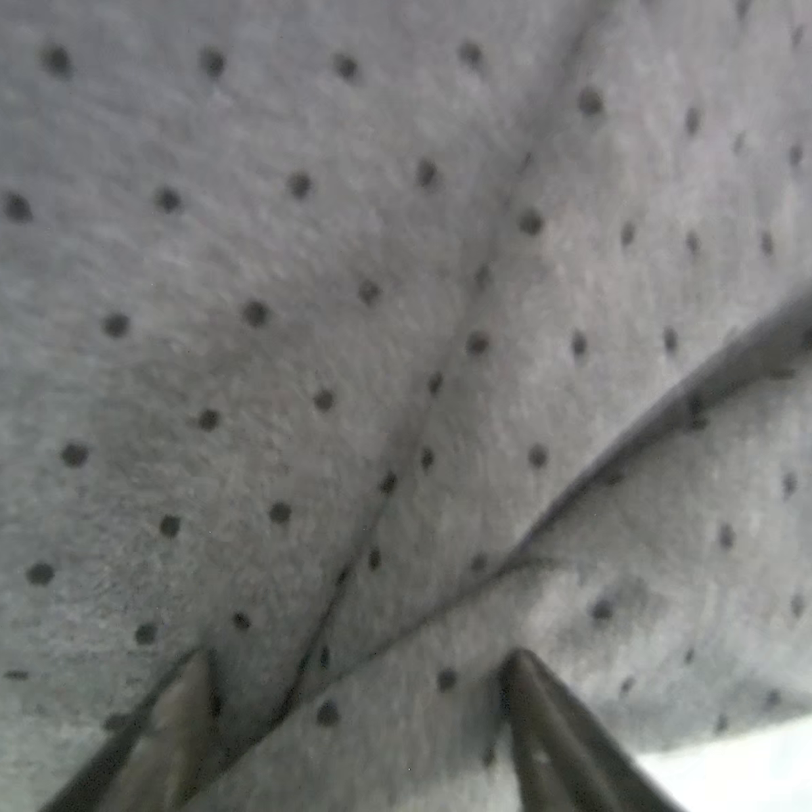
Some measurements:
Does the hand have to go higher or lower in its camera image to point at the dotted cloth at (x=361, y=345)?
up
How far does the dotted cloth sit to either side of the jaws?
right by 1 millimetre
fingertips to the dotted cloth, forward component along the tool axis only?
approx. 20 millimetres
